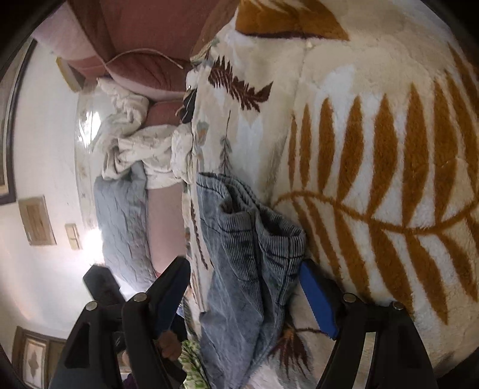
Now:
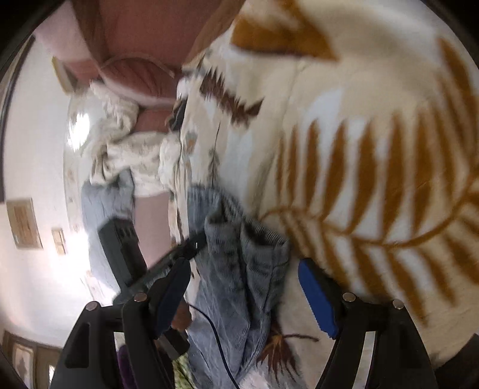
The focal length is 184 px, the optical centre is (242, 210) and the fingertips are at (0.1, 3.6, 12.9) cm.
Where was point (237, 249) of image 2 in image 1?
[253, 239]
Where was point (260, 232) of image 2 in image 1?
[275, 220]
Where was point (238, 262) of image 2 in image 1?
[253, 252]
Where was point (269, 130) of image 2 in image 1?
[279, 112]
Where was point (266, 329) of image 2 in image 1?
[280, 322]
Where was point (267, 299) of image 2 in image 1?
[282, 292]
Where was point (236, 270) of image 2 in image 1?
[251, 261]
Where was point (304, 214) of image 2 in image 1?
[318, 199]
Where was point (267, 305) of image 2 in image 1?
[281, 298]
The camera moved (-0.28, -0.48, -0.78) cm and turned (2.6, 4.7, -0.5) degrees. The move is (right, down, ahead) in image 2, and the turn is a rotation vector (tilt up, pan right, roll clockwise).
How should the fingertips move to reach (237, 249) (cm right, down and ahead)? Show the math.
Match in image 1: (253, 239)
Lens distortion: small
Without the rotation = (253, 239) rotated by (-2.6, -4.7, 0.5) degrees = (238, 248)
Disparity in x = 238 - 237 = 1 px, too small to triangulate
Estimated depth: about 16.2 cm
Right of the camera = (x - centre x) * depth / focal length = (237 - 242) * 16.2 / 184 = -0.4 cm
Down from the camera = (y - centre y) * depth / focal length = (249 - 210) * 16.2 / 184 = 3.4 cm
From the fingertips = (right, down, depth) - fingertips = (-0.4, 3.4, 16.2) - (0.1, 3.6, 12.9) = (-0.5, -0.2, 3.3) cm
Would closing now pinch that exact spot? no
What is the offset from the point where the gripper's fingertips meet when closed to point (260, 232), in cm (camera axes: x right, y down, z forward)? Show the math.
Match in image 1: (275, 220)
Lens distortion: small
Without the rotation = (275, 220) rotated by (-2.6, -4.7, 0.5) degrees = (260, 228)
Disparity in y = 228 - 232 = -4 px, too small to triangulate
Estimated depth: about 15.0 cm
Right of the camera = (x - centre x) * depth / focal length = (260 - 242) * 15.0 / 184 = 1.5 cm
Down from the camera = (y - centre y) * depth / focal length = (232 - 210) * 15.0 / 184 = 1.8 cm
From the fingertips = (right, down, depth) - fingertips = (1.5, 1.8, 15.0) - (0.1, 3.6, 12.9) = (1.4, -1.8, 2.1) cm
Would closing now pinch that exact spot? no
